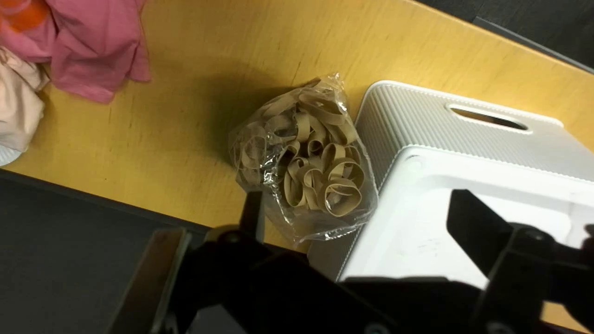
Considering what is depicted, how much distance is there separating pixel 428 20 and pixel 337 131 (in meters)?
0.196

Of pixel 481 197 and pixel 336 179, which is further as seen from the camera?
pixel 481 197

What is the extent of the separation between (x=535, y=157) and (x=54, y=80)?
23.38 inches

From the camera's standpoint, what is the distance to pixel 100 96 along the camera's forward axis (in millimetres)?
476

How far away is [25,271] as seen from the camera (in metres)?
0.499

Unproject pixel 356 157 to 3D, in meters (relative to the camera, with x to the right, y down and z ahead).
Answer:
(0.056, -0.010, 0.321)

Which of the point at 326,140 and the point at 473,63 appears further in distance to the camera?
the point at 473,63

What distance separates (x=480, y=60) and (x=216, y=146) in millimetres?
379

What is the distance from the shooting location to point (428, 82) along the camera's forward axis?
445 millimetres

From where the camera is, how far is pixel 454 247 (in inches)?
15.86

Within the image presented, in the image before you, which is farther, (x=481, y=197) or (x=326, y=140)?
(x=481, y=197)

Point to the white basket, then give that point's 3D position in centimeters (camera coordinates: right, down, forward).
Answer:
(404, 260), at (13.1, 11.3, 41.6)

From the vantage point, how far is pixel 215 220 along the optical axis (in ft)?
2.004

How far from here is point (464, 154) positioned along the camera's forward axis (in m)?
0.333

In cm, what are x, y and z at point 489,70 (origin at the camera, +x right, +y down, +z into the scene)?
(24.3, -12.3, 43.1)

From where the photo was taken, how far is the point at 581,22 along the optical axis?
3.485ft

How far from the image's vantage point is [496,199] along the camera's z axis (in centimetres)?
36.6
